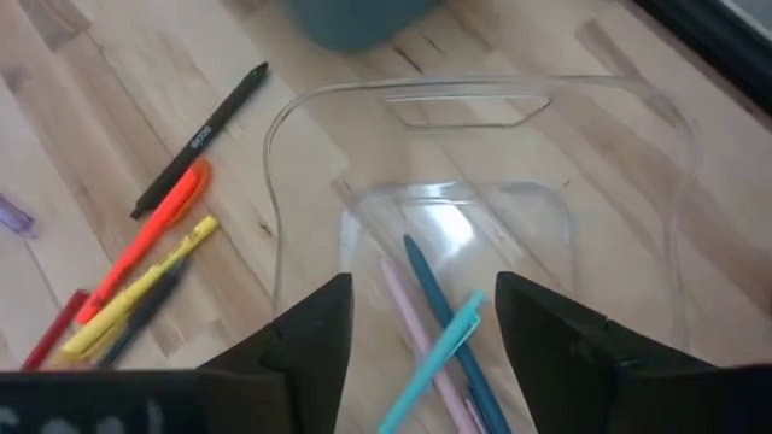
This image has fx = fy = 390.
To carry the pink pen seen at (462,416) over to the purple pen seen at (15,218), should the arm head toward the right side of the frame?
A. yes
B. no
B.
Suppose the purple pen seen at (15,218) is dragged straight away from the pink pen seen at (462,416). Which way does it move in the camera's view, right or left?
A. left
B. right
A.
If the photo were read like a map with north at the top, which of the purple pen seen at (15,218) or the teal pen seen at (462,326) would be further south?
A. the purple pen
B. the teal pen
B.
